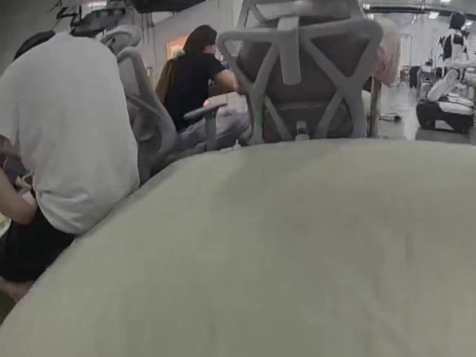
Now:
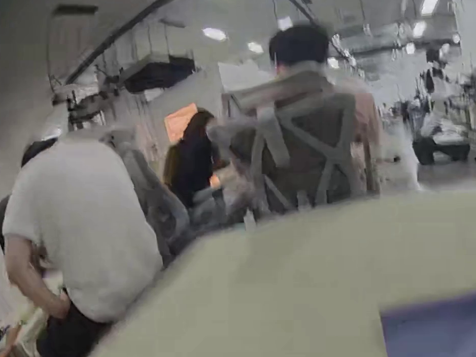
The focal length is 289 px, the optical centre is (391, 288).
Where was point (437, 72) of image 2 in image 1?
[458, 40]
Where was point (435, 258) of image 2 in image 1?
[446, 203]
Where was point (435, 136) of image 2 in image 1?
[441, 103]
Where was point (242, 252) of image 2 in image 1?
[227, 171]
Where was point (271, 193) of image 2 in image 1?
[269, 119]
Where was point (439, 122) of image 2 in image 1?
[447, 92]
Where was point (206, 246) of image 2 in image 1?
[191, 163]
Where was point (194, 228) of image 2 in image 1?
[179, 150]
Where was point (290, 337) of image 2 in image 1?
[272, 258]
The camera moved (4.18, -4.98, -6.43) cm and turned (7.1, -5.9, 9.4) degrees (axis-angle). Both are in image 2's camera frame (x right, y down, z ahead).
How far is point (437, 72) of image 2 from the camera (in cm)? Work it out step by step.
In image 1: (458, 40)
Lens distortion: too large to triangulate
Depth: about 274.0 cm
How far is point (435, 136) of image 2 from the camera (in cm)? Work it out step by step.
In image 1: (441, 103)
Lens distortion: too large to triangulate
Depth: about 322.2 cm
